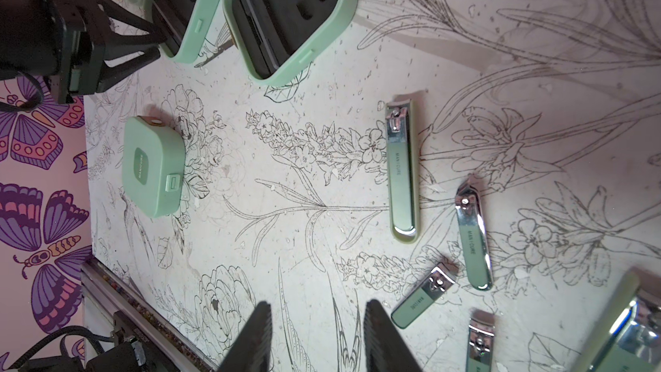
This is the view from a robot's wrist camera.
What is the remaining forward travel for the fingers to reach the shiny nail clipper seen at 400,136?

around 9.2cm

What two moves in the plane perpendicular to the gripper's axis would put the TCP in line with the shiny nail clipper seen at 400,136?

right by 5.0cm, then up by 2.9cm

